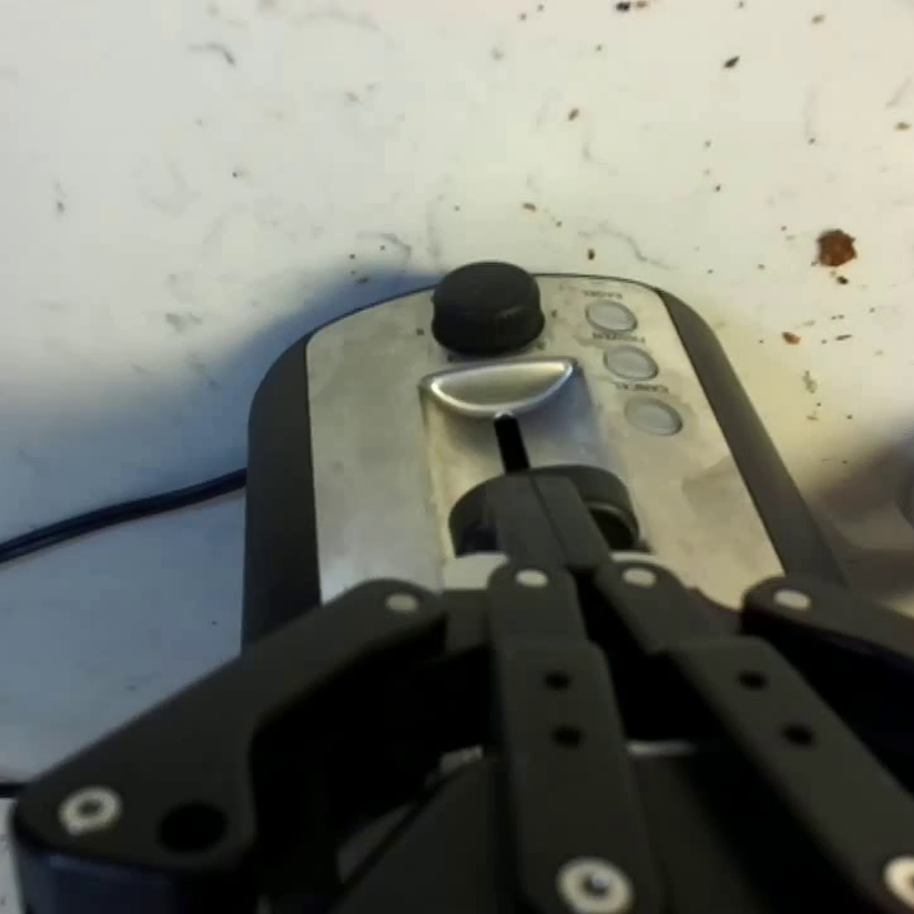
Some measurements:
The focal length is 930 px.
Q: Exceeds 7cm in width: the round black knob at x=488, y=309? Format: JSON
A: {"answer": false}
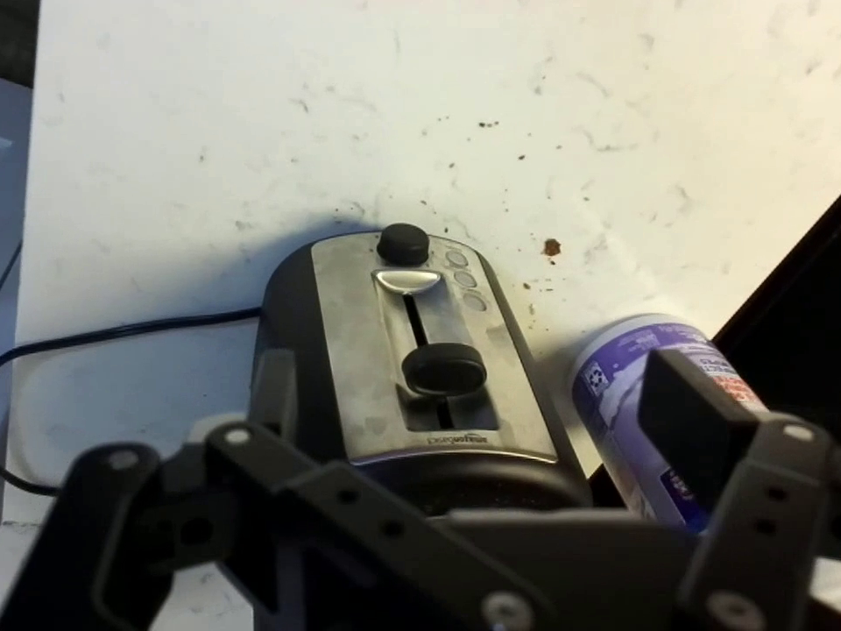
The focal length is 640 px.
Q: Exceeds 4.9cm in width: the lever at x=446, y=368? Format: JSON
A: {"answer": false}
